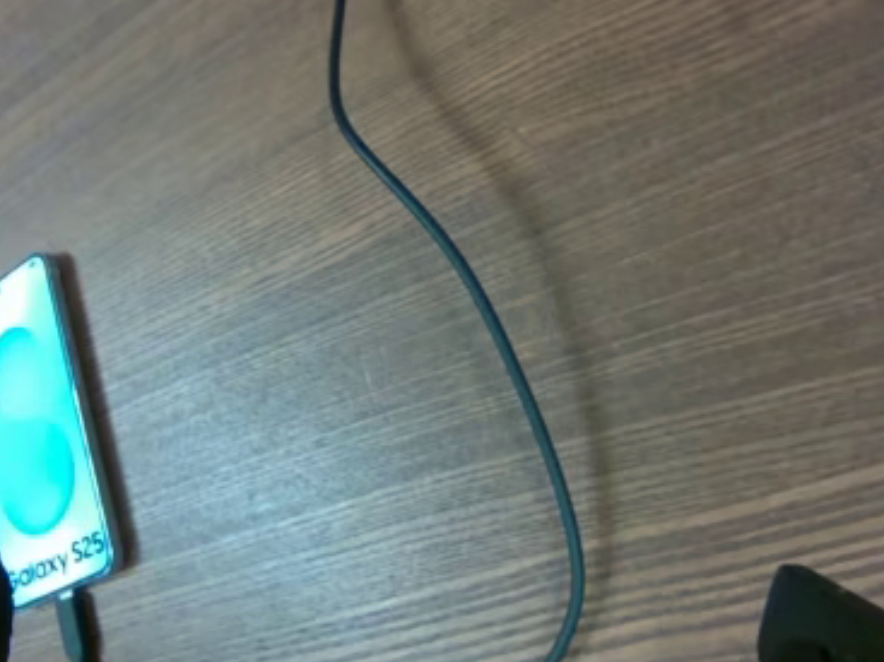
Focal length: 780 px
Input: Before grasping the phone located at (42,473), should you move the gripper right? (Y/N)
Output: N
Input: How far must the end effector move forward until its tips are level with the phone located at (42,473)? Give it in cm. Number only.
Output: 19.8
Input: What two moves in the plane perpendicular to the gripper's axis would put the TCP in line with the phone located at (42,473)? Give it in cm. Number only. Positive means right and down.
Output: (-14.6, 12.5)
